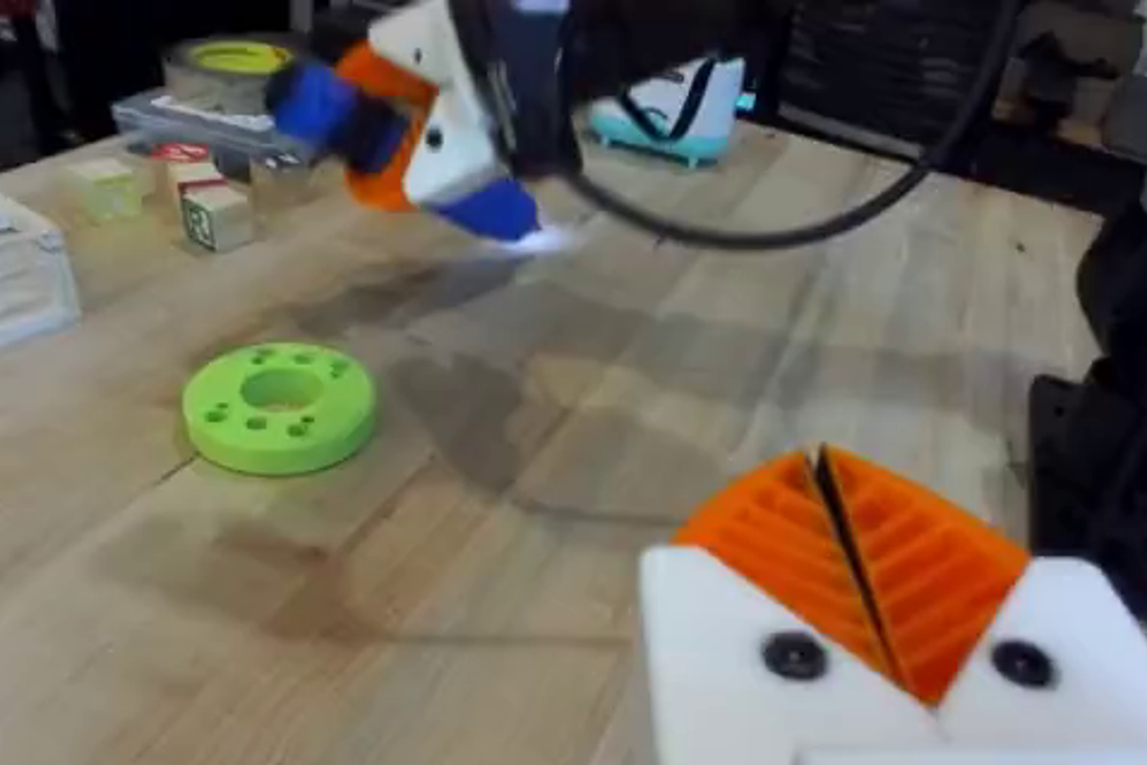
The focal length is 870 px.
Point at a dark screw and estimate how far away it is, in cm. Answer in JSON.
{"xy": [795, 658], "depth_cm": 11.4}
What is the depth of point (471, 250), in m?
0.61
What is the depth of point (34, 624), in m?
0.32
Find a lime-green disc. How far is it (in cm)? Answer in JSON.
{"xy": [279, 404], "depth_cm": 43.9}
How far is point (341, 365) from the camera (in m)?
0.45
